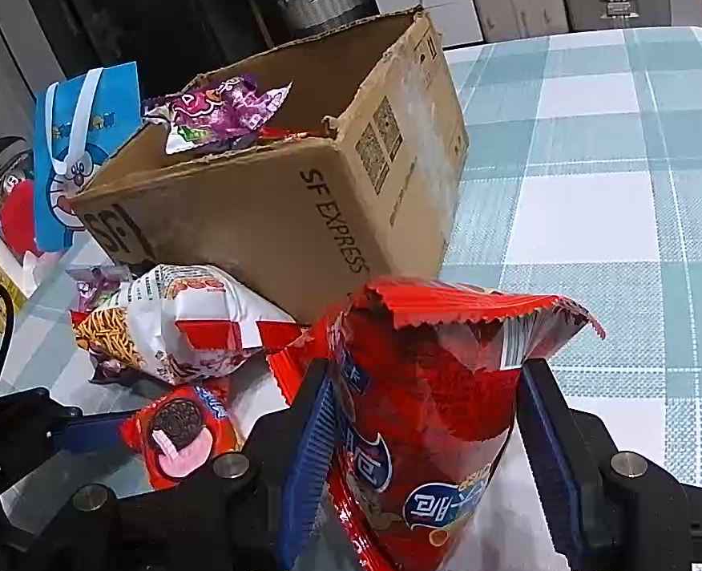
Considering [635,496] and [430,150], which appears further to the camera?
[430,150]

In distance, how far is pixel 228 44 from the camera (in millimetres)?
2035

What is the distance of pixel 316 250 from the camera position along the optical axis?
0.225 metres

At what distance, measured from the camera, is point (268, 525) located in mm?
71

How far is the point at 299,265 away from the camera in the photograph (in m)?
0.238

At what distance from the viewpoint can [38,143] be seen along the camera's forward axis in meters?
0.679

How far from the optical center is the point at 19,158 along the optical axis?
67.53 inches

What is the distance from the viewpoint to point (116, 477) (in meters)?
0.255

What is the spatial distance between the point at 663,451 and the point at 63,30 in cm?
344.3

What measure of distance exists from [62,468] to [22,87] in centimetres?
378.8

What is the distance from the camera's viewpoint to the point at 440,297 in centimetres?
10.6

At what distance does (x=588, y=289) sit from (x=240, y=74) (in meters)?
0.306

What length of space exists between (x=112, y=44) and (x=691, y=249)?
3021 millimetres

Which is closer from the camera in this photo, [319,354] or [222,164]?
[319,354]

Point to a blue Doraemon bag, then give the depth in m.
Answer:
(83,145), 0.645 m

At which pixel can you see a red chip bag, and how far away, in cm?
[428, 419], 10.2 cm

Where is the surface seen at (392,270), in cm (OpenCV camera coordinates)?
(1.8, -0.7, 21.9)

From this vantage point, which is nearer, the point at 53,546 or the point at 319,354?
the point at 53,546

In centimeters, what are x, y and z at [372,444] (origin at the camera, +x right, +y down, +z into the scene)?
(0.4, 3.7, 11.0)
